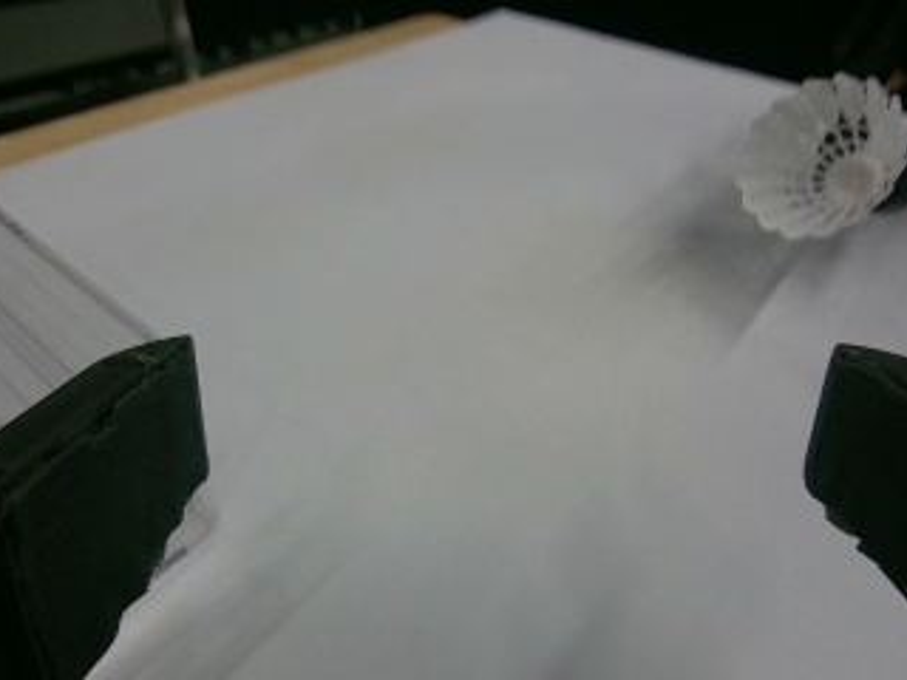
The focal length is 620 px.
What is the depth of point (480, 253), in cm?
32.5
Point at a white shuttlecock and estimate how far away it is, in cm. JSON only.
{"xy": [826, 160], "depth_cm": 27.1}
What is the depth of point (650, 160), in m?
0.42
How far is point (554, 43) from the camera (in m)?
0.60
